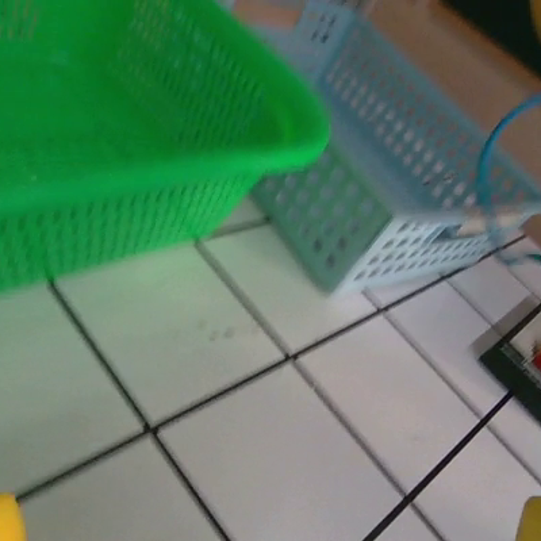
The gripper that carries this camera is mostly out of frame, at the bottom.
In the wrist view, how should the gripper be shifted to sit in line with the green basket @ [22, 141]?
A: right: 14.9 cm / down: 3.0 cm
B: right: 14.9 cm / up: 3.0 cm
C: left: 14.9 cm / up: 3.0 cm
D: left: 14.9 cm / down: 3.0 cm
C
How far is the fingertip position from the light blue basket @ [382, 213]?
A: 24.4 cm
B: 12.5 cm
A
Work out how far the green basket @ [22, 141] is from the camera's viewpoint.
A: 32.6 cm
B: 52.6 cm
A
